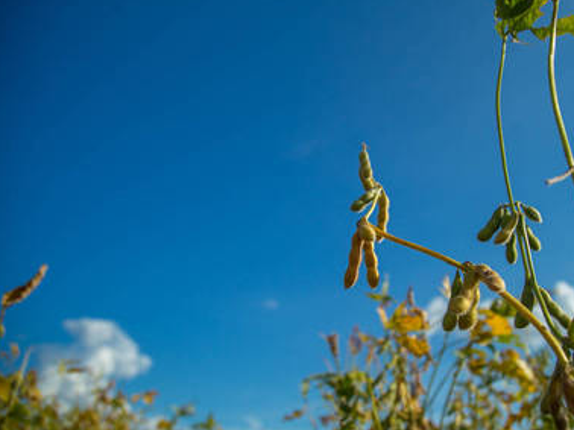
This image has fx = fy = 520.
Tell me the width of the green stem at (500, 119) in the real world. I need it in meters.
0.003
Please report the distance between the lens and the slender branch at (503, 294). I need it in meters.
0.296
